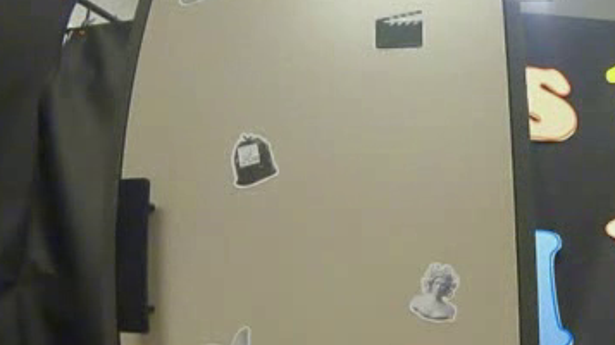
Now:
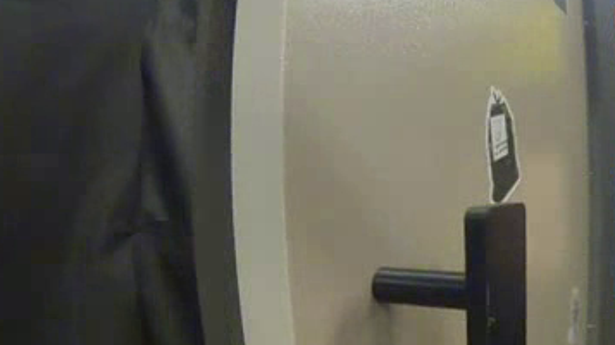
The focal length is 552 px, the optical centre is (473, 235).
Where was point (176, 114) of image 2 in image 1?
[68, 166]
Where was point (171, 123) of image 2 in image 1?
[63, 173]
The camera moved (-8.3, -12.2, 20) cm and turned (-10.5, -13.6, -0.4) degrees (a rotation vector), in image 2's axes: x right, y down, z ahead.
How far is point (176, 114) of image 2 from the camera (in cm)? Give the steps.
Match in image 1: (68, 166)
Lens distortion: too large to triangulate
Estimated depth ≈ 105.7 cm
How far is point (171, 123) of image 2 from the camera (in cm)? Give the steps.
Match in image 1: (63, 173)
Lens distortion: too large to triangulate
Estimated depth ≈ 105.5 cm
